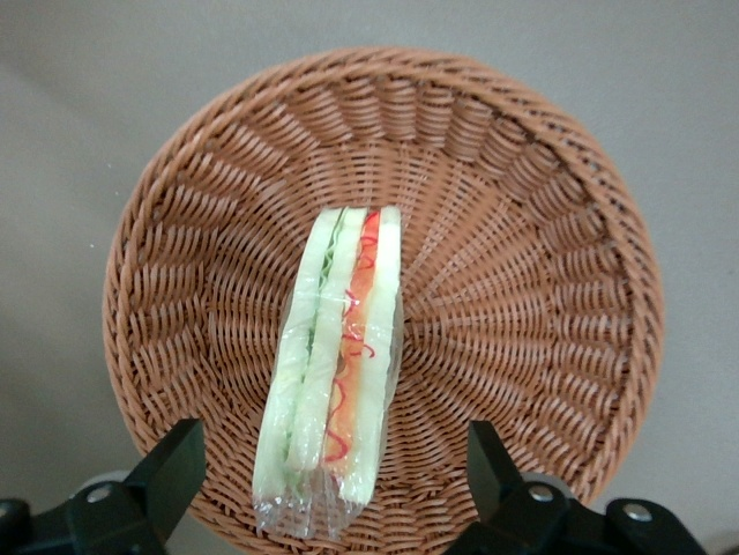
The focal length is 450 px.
**Question:** Suppose I flip the picture like a mirror. Where does the sandwich land relative to the basket weave: right or left?
**Answer:** right

**Question:** A curtain is lowered over the photo from its top edge. Which of the sandwich or the basket weave gets covered first?
**Answer:** the basket weave

**Question:** If the wrist camera were rolled a full turn about its viewing axis before the shot, which side of the sandwich would the basket weave appear on, left or right?
**Answer:** right

**Question:** If the photo is rotated 90 degrees clockwise, which ends up farther left: the basket weave or the sandwich?
**Answer:** the sandwich

